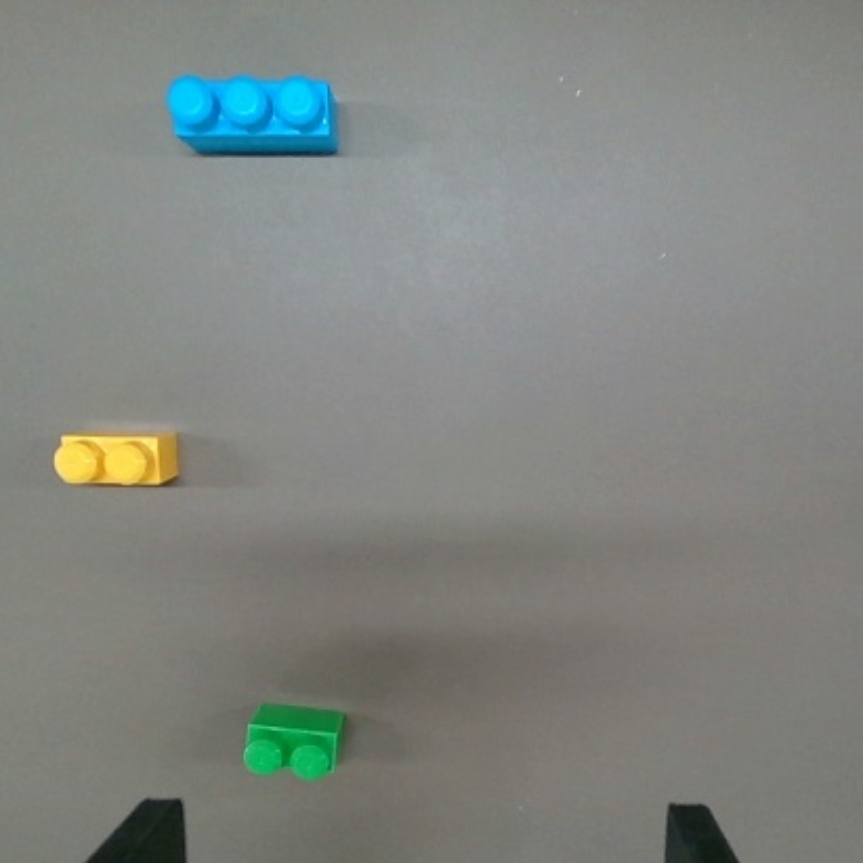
The along-axis distance from the fingertips to the yellow block at pixel (112, 460) works out to 14.0 inches.
The end effector points straight at the yellow block at pixel (112, 460) after shifting 8.8 inches left and 2.5 inches up.
